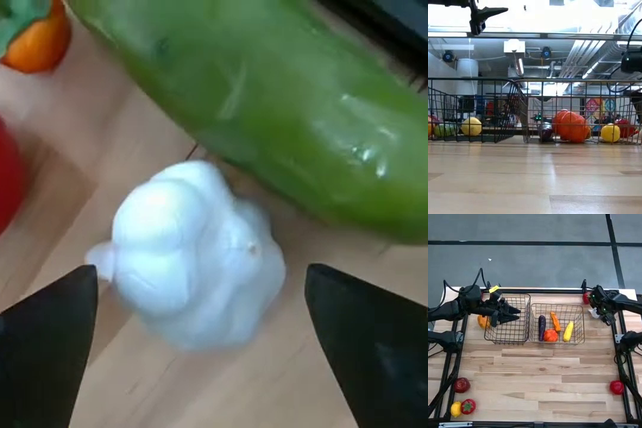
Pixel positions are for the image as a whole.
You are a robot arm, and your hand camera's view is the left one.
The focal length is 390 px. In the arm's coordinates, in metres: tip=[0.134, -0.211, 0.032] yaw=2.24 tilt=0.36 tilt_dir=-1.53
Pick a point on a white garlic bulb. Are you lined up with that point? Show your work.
White garlic bulb: at (195, 258)
Spot straight below the gripper: (216, 270)
Error right in the image ≈ -0.005 m
Error up in the image ≈ 0.004 m
Image right, in the arm's axes = (cos(yaw), sin(yaw)) = (cos(2.24), sin(2.24)) = (-0.620, 0.784)
Image up, in the arm's axes = (-sin(yaw), cos(yaw)) = (-0.784, -0.620)
Move = error right * image right + error up * image up = -0.005 * (-0.620, 0.784) + 0.004 * (-0.784, -0.620) = (0.000, -0.006) m
Target = tip + move = (0.134, -0.211) + (0.000, -0.006) = (0.134, -0.217) m
Length of the move = sqrt(0.000^2 + (-0.006)^2) = 0.006 m
Lined up (within 0.02 m)? 0.006 < 0.02, so yes
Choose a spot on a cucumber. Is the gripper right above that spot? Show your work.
Cucumber: at (308, 108)
Spot straight below the gripper: (216, 270)
Error right in the image ≈ 0.026 m
Error up in the image ≈ 0.049 m
Image right, in the arm's axes = (cos(yaw), sin(yaw)) = (cos(2.24), sin(2.24)) = (-0.620, 0.784)
Image up, in the arm's axes = (-sin(yaw), cos(yaw)) = (-0.784, -0.620)
Move = error right * image right + error up * image up = 0.026 * (-0.620, 0.784) + 0.049 * (-0.784, -0.620) = (-0.055, -0.010) m
Target = tip + move = (0.134, -0.211) + (-0.055, -0.010) = (0.079, -0.221) m
Length of the move = sqrt((-0.055)^2 + (-0.010)^2) = 0.056 m
Lined up (within 0.02 m)? 0.056 >= 0.02, so no
